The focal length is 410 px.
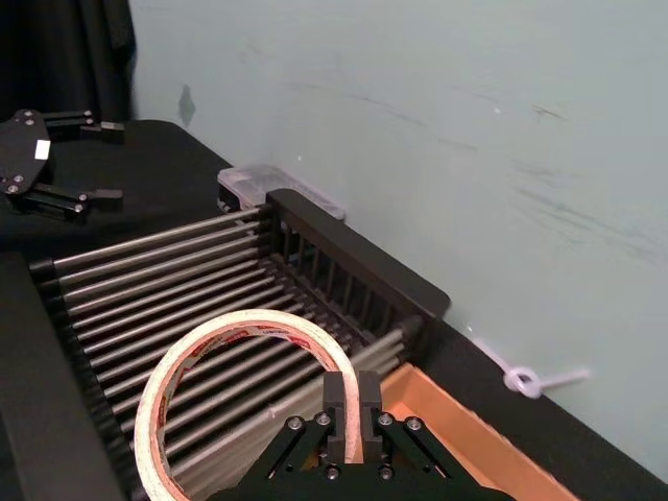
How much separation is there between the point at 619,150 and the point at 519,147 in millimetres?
67

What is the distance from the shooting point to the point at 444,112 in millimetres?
352

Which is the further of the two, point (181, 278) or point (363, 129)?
point (363, 129)

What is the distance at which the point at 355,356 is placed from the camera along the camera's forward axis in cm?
26.0

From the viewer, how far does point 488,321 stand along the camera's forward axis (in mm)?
378

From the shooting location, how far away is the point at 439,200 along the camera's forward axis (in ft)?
1.252

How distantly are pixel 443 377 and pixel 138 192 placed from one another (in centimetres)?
45.3

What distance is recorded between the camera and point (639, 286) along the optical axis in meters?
0.273

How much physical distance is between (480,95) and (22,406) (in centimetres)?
35.5

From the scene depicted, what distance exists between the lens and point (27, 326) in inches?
9.24

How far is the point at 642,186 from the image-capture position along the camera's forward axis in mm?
257

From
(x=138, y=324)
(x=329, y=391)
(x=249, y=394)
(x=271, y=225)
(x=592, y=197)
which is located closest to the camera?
(x=329, y=391)

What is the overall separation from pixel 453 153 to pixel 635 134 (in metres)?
0.134

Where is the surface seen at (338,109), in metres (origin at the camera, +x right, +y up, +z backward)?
(0.002, 0.163, -0.453)

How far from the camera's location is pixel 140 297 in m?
0.373

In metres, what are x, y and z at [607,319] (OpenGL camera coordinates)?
(0.197, -0.046, -0.295)

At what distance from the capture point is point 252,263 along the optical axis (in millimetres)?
433

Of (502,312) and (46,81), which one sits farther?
(46,81)

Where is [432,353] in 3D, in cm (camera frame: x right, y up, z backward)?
(8.9, -9.0, -38.0)

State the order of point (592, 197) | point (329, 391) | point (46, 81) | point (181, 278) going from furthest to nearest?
1. point (46, 81)
2. point (181, 278)
3. point (592, 197)
4. point (329, 391)

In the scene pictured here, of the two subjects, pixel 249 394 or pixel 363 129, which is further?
pixel 363 129

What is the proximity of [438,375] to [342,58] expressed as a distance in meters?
0.328

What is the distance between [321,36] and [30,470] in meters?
0.439
